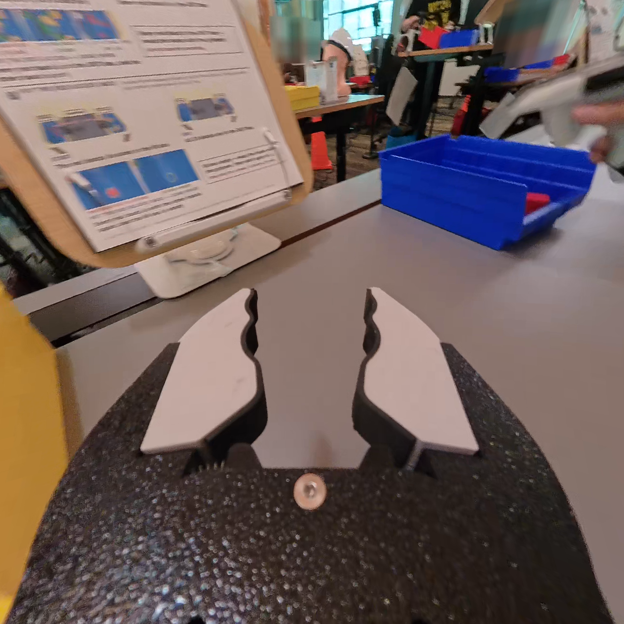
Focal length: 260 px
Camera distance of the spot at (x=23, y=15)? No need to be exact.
24 centimeters
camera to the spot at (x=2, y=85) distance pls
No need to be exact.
23 centimeters
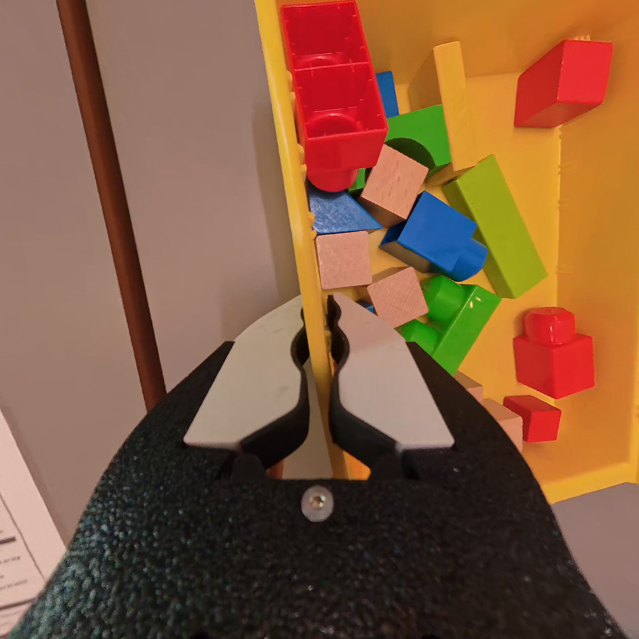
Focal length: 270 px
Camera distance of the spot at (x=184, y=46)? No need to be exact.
15 centimeters
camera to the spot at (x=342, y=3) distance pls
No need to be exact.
11 centimeters
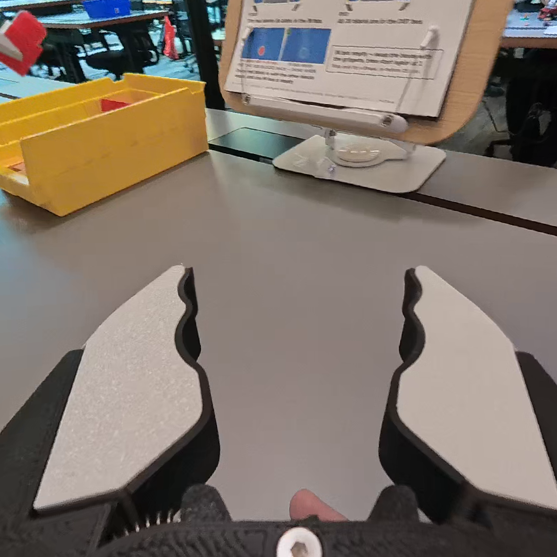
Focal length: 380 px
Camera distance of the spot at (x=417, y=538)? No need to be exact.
5 centimeters
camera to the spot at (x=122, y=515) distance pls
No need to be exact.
6 centimeters
